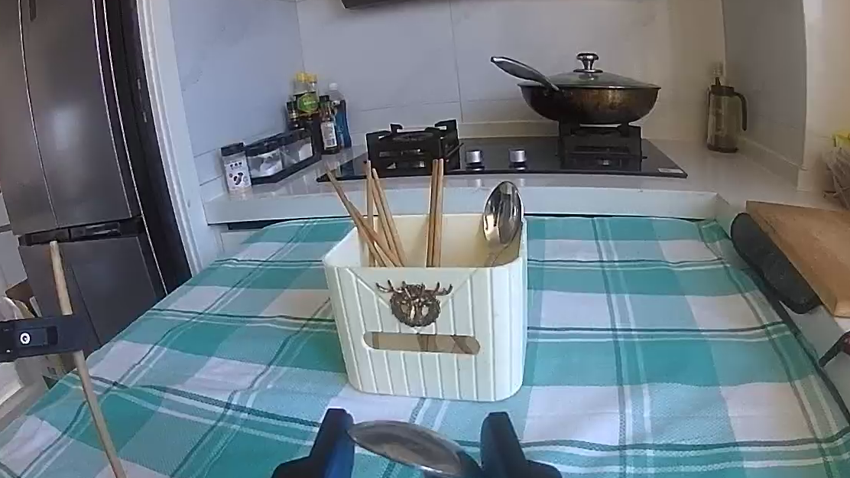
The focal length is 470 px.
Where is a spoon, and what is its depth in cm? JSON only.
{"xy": [501, 215], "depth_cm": 42.1}
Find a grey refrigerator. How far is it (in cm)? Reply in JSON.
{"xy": [63, 139], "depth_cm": 93.6}
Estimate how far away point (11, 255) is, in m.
1.777
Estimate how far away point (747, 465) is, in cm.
26.7
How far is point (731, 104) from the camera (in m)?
0.903
